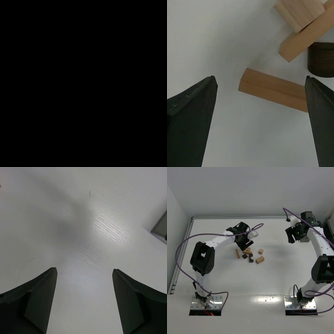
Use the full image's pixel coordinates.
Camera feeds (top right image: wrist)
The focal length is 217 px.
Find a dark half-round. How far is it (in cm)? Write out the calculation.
Location: (327, 59)
Edge pixels: (326, 77), (327, 42)
Apparent size = √((327 - 326)² + (77 - 42)²) = 35 px
Physical size ≈ 3.2 cm
Distance = focal length × physical size / apparent size = 217 × 3.2 / 35 = 19.8 cm
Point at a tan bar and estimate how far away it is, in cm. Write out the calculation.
Location: (273, 89)
Edge pixels: (272, 101), (279, 78)
Apparent size = √((279 - 272)² + (101 - 78)²) = 24 px
Physical size ≈ 2.5 cm
Distance = focal length × physical size / apparent size = 217 × 2.5 / 24 = 22.6 cm
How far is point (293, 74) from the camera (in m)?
0.225
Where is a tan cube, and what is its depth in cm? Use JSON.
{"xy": [299, 5], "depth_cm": 16.7}
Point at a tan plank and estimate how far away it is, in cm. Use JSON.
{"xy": [317, 31], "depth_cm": 17.8}
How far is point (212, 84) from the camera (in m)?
0.144
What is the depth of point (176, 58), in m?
0.240
